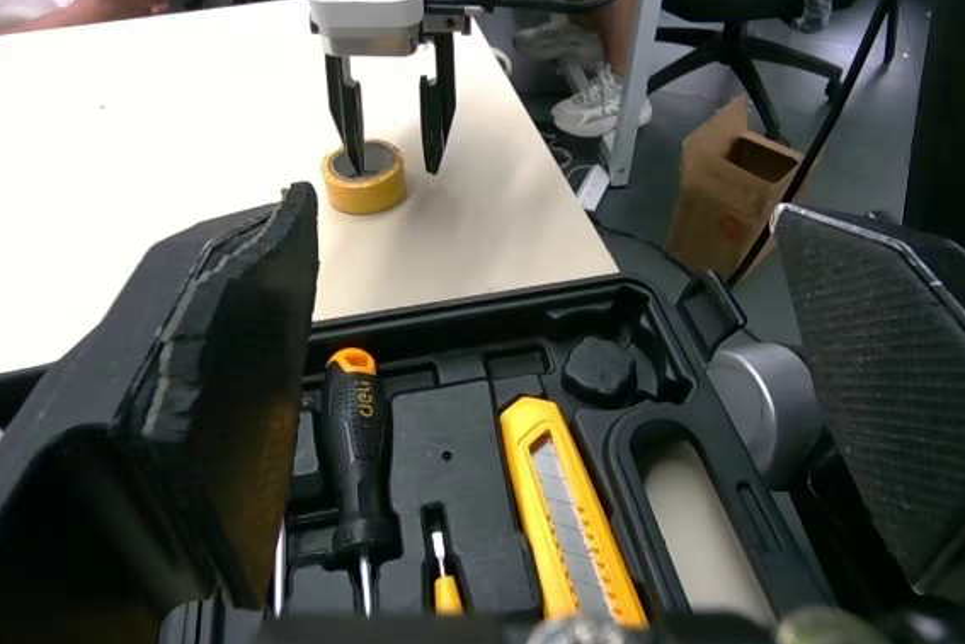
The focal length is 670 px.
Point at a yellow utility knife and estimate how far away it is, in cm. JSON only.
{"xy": [582, 573], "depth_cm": 21.5}
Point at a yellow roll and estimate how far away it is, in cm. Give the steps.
Pixel: (371, 193)
Opposite edges: (327, 187), (403, 168)
Span in the image = √((403 - 327)² + (187 - 168)²) = 78 px
Actual span ≈ 4.6 cm
Depth = focal length × actual span / span in the image = 670 × 4.6 / 78 = 39.5 cm
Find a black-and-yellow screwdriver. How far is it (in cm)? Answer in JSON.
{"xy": [356, 419], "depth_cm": 25.9}
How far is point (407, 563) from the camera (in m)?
0.223
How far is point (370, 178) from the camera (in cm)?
39.4
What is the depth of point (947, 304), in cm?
6.5
